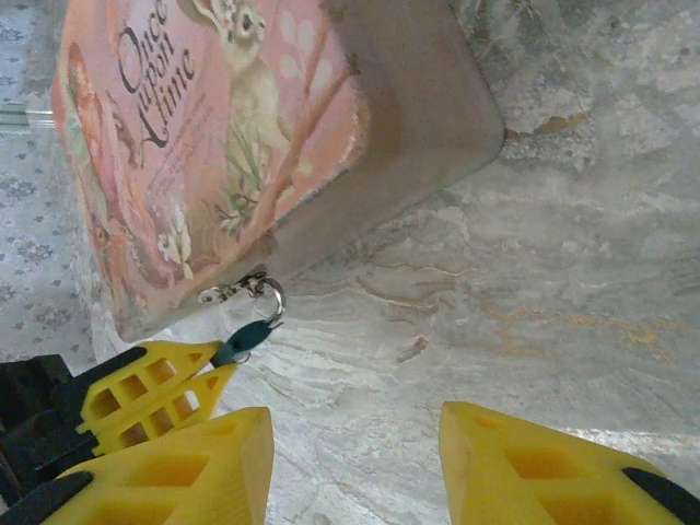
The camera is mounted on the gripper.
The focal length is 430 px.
**Distance of the surface at (294, 78) relative to the surface at (21, 170)? Reply in plain English.**
The estimated distance from the surface at (294, 78) to the surface at (21, 170) is 83.7 cm.

**How far is it from the surface at (219, 278) over to the surface at (139, 68)? Reply in plain English.**
Taking depth into account, the surface at (219, 278) and the surface at (139, 68) are 10.0 cm apart.

**How far away does the surface at (139, 68) sit from the point where this was shot? Reply in plain English.**
In this image, the depth of the surface at (139, 68) is roughly 18.6 cm.

**Q: distance between the surface at (46, 269) and the surface at (128, 41)? Reply in plain English.**
The straight-line distance between the surface at (46, 269) and the surface at (128, 41) is 68.9 cm.

**Quick one: depth of the surface at (21, 170)? Reply in plain English.**
The distance between the lens and the surface at (21, 170) is 73.3 cm.

**Find the depth of the surface at (128, 41). Reply in plain English.**
Along the camera's viewing axis, the surface at (128, 41) is 18.8 cm out.

**Can you tell me which is farther away, the surface at (294, 78) or the surface at (46, 269)? Reply in plain English.**
Of the pair the surface at (294, 78) and the surface at (46, 269), the one farther out is the surface at (46, 269).

**At what distance from the camera does the surface at (652, 223) appear? Reply in plain English.**
The depth of the surface at (652, 223) is 13.8 cm.

